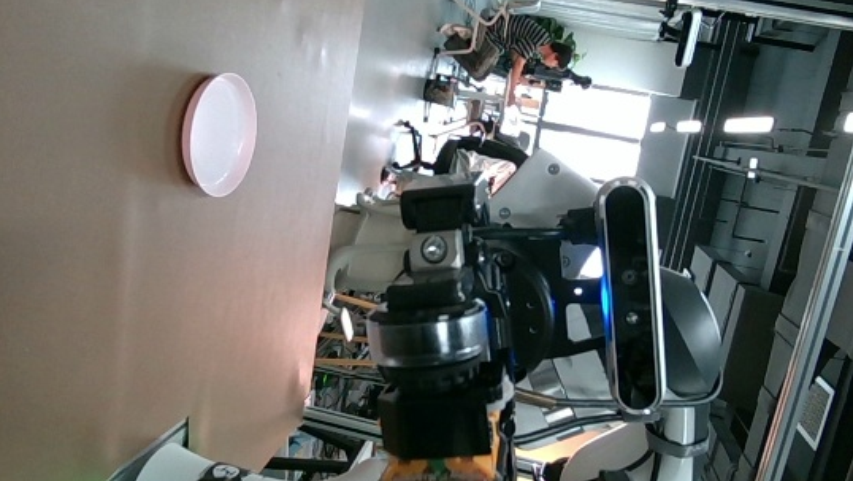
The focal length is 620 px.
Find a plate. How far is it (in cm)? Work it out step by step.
Position in the image: (219, 129)
Endpoints: (219, 75), (219, 196)
Size in pixels = 196 - 75 = 121 px
Actual size ~ 18.2 cm
Depth = focal length * actual size / size in pixels = 620 * 18.2 / 121 = 93.3 cm
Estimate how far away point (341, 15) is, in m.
1.32
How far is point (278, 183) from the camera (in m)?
1.18
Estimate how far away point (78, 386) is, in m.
0.73
